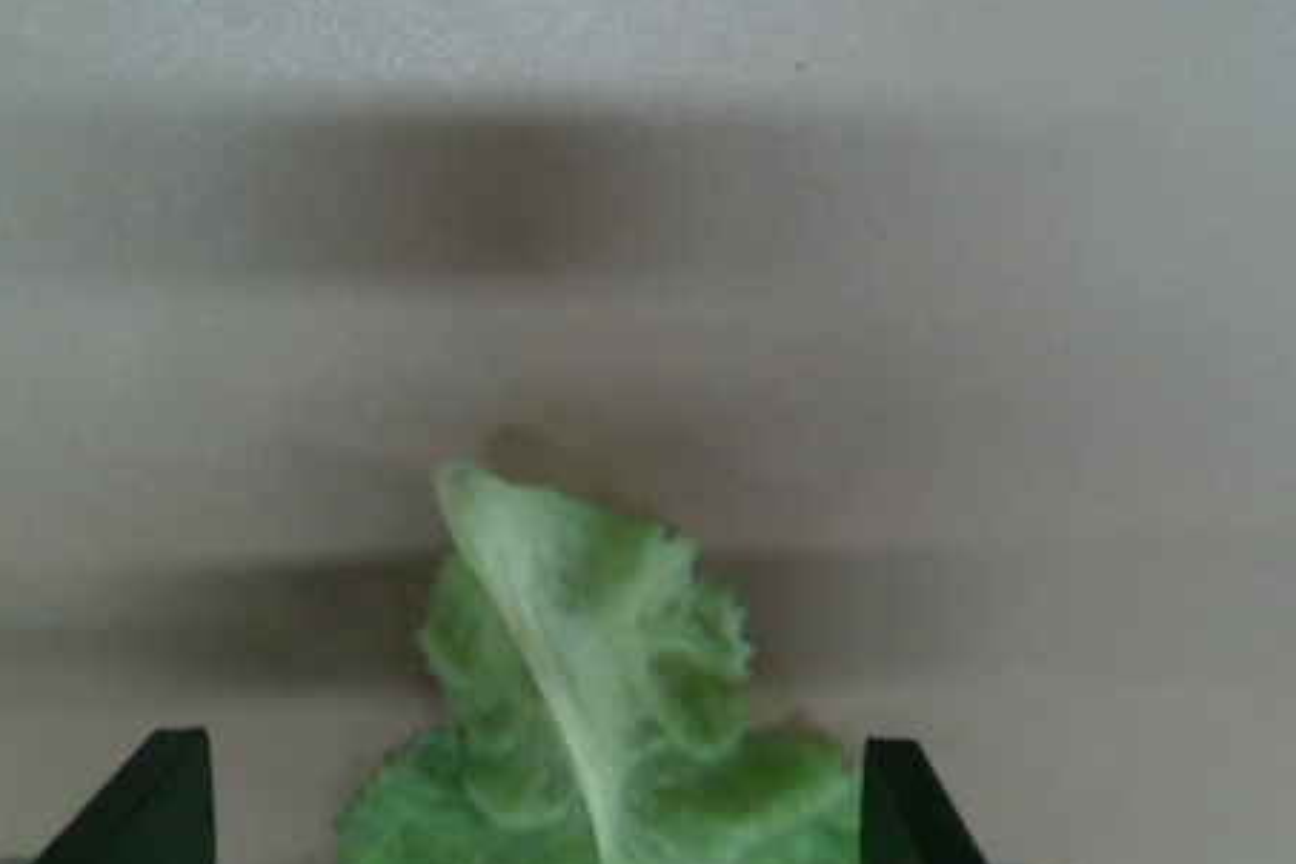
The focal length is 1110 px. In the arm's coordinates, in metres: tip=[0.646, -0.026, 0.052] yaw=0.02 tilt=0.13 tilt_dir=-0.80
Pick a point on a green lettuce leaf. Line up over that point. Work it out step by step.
Green lettuce leaf: at (596, 862)
Going straight down, the gripper lands at: (540, 676)
Gap right in the picture: about 0.009 m
Gap up in the picture: about -0.047 m
Picture right, in the arm's axes = (cos(yaw), sin(yaw)) = (cos(0.02), sin(0.02)) = (1.000, 0.020)
Picture up, in the arm's axes = (-sin(yaw), cos(yaw)) = (-0.020, 1.000)
Move = gap right * picture right + gap up * picture up = 0.009 * (1.000, 0.020) + (-0.047) * (-0.020, 1.000) = (0.010, -0.047) m
Target = tip + move = (0.646, -0.026) + (0.010, -0.047) = (0.656, -0.073) m
Distance to move = sqrt(0.010^2 + (-0.047)^2) = 0.048 m
Lined up to begin with (within 0.02 m)? 0.048 >= 0.02, so no
